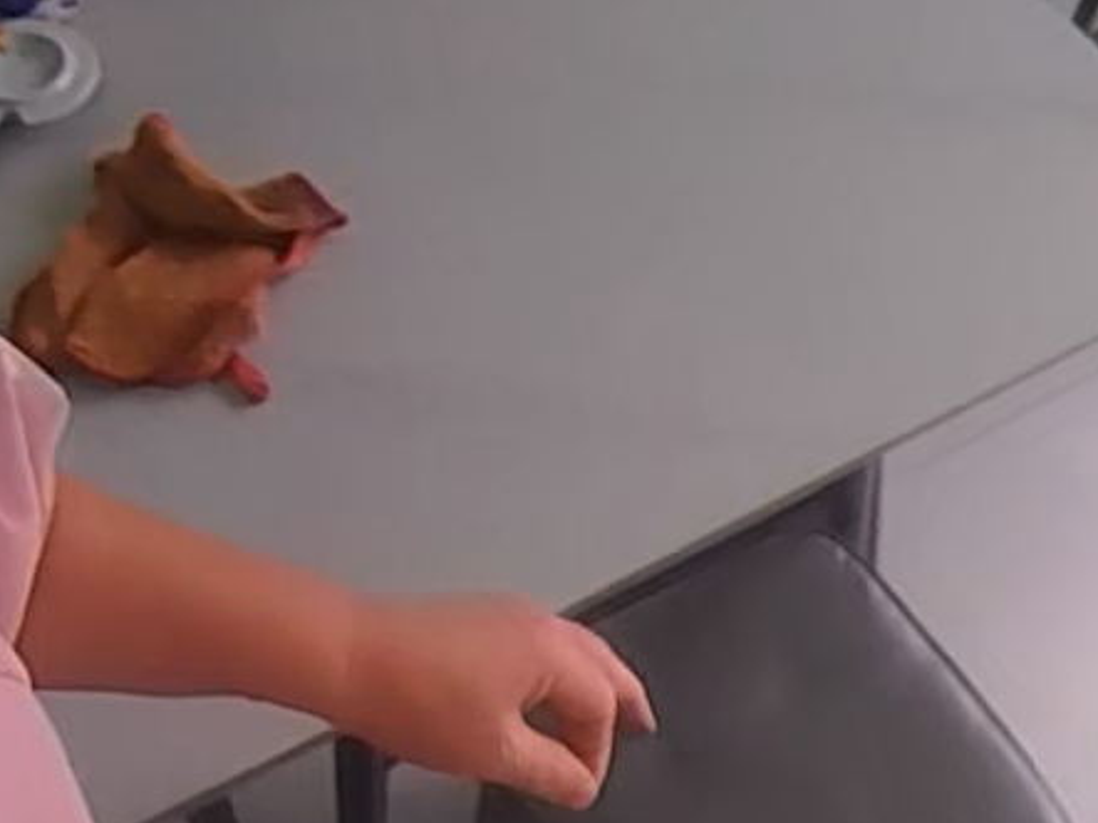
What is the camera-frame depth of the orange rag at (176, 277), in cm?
78.3
